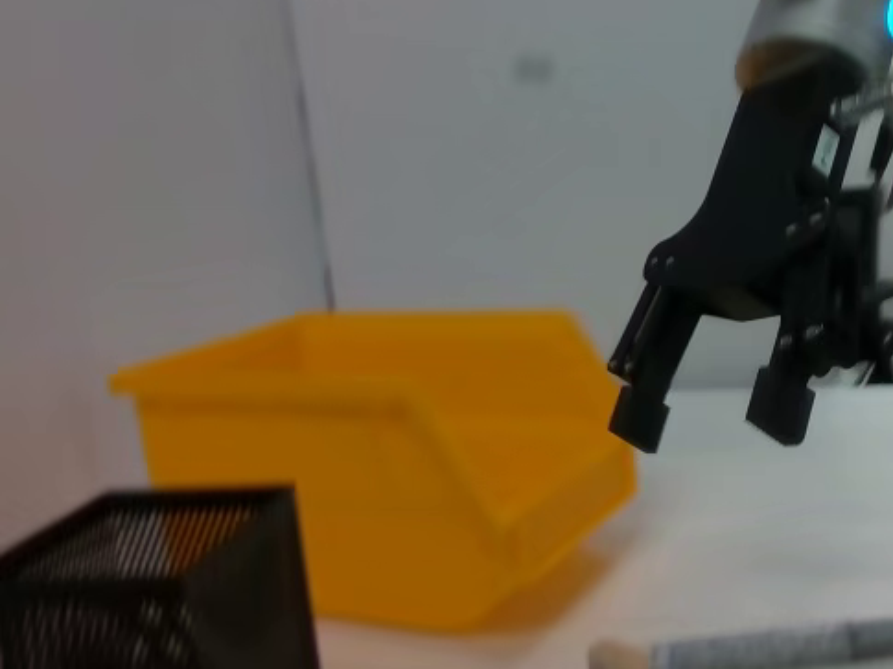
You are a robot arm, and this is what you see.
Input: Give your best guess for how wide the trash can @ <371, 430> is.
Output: 23.5 centimetres.
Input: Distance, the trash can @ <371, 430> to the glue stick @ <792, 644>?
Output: 19.0 centimetres.
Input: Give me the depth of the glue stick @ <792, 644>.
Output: 43.3 centimetres.
